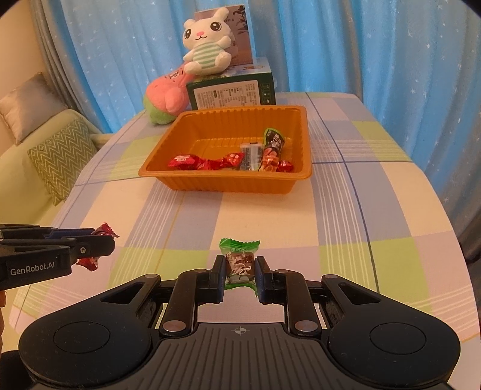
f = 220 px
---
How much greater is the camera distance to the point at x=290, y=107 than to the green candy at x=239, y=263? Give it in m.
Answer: 0.27
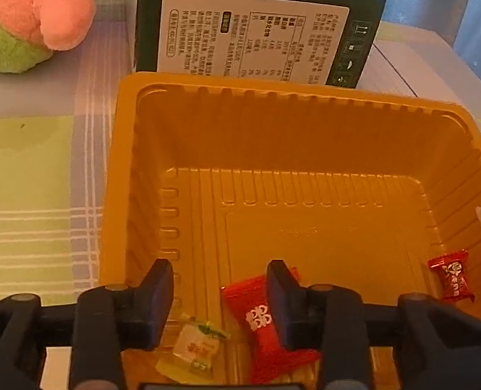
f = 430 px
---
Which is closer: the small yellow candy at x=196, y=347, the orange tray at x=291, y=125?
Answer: small yellow candy
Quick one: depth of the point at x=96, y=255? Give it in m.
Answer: 0.26
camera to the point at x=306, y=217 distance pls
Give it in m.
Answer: 0.30
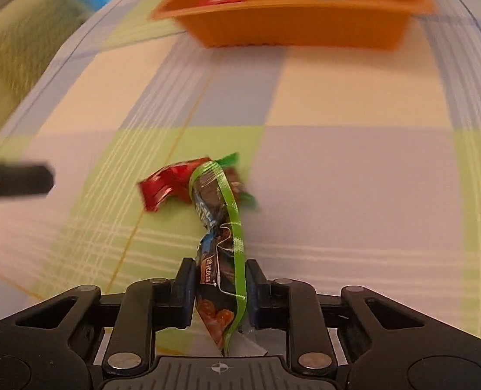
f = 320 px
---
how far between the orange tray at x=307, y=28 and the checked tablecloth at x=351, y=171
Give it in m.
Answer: 0.15
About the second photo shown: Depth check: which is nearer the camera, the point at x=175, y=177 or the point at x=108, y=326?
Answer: point at x=108, y=326
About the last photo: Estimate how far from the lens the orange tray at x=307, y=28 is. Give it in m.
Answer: 0.27
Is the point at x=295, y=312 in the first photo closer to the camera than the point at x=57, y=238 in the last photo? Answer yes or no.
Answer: yes
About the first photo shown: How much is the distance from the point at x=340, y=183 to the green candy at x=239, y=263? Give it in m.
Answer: 0.28
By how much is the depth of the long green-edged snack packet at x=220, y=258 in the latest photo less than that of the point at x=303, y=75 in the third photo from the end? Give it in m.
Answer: 0.58
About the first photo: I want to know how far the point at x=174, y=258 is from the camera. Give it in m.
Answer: 0.30
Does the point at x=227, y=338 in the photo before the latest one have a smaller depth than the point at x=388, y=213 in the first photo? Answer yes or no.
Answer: yes
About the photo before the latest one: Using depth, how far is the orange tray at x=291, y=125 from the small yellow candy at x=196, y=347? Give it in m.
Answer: 0.16
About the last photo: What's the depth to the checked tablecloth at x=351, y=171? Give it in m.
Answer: 0.21
